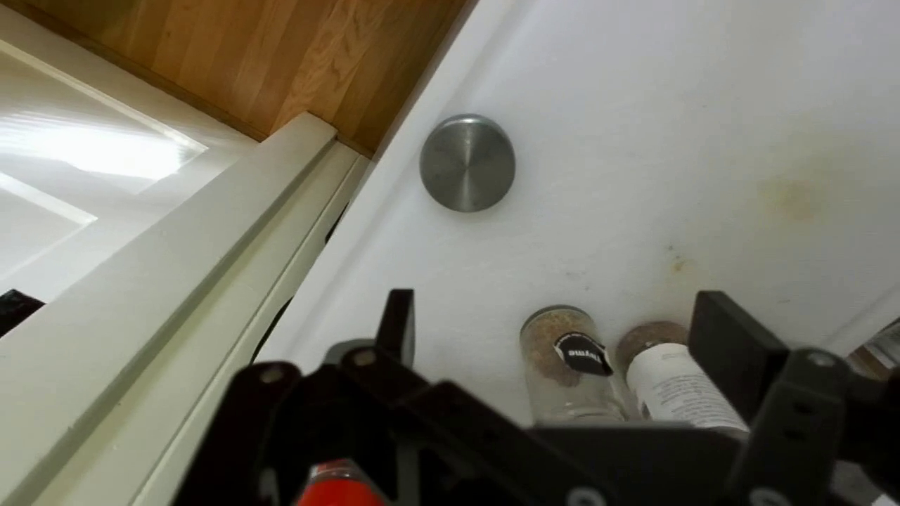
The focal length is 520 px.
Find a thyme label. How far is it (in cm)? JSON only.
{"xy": [586, 353], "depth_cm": 23.9}
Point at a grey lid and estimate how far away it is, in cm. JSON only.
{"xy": [467, 163], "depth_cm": 23.2}
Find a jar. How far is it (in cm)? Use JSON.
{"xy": [558, 386], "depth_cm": 21.2}
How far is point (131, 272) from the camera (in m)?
0.525
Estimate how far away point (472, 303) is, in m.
0.283
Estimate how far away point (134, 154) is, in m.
0.921
